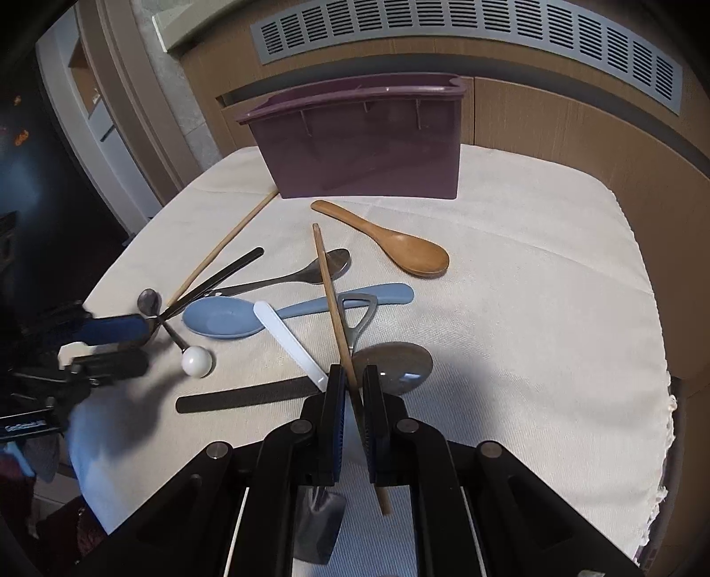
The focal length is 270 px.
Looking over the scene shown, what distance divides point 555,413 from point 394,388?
9.2 cm

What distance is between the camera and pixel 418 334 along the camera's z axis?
5.99 inches

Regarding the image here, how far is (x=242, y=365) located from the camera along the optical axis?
16.0cm

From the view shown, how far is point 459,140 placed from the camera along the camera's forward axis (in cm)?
17.4

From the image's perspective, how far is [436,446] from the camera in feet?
0.23

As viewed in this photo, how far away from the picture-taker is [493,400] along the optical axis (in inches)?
4.76

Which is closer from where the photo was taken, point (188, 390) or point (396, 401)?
point (396, 401)

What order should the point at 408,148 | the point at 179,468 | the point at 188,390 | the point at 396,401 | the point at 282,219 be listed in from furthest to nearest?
the point at 282,219 > the point at 408,148 > the point at 188,390 > the point at 179,468 > the point at 396,401

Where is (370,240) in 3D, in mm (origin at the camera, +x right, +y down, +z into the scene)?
(13, -46, 206)

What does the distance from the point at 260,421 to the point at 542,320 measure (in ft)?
0.58

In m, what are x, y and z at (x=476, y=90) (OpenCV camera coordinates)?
(0.146, -0.250, 0.229)

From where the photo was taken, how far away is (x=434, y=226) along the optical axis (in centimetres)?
20.3

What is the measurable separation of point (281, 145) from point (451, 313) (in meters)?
0.20

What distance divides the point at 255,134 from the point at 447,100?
165 millimetres

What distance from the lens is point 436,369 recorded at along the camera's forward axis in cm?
13.8

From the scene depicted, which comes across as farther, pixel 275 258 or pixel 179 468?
pixel 275 258

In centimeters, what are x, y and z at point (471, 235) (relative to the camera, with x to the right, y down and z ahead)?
(8.9, -5.0, 19.0)

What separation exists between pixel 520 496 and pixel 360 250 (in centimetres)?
18.1

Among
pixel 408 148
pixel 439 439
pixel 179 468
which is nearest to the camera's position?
pixel 439 439

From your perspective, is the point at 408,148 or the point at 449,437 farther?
the point at 408,148

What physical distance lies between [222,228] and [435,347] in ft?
0.79

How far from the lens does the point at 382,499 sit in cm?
10.3

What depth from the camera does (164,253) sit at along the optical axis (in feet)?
0.85
